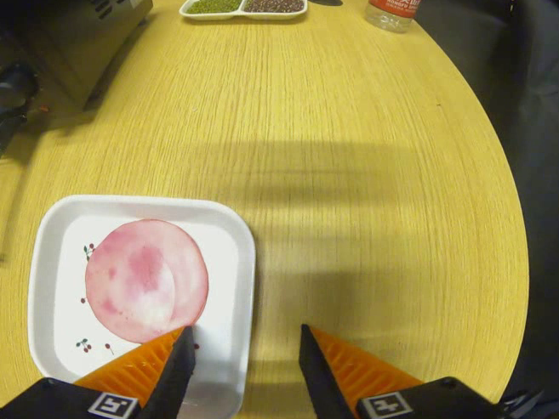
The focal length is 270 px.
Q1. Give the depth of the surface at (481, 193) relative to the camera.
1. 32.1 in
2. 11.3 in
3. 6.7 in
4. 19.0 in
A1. 3. 6.7 in

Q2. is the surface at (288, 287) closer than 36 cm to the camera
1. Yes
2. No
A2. 1. Yes

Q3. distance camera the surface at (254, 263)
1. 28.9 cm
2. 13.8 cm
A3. 2. 13.8 cm

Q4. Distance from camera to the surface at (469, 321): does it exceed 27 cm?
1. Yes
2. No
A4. 2. No

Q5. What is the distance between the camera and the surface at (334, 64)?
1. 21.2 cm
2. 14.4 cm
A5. 1. 21.2 cm

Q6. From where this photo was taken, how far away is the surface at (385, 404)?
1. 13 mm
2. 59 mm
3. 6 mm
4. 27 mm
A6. 2. 59 mm

